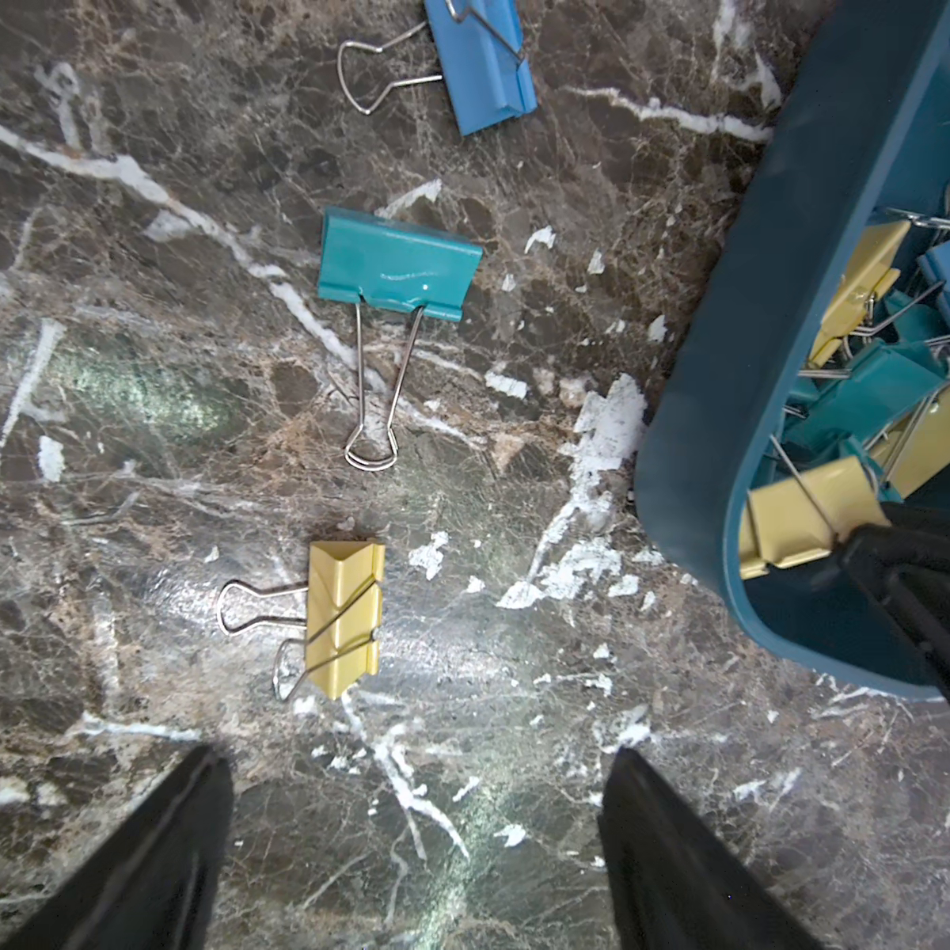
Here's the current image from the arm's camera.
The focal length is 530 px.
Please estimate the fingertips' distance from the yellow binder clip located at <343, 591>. Close to 9.3 cm.
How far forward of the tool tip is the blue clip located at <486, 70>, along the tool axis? It's 13.8 cm.
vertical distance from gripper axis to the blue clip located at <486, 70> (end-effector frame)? Around 11.8 cm up, I think.
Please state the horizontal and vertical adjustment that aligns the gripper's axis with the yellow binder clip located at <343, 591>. It's 2.4 cm left and 2.9 cm down.
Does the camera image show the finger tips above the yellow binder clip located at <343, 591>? No.
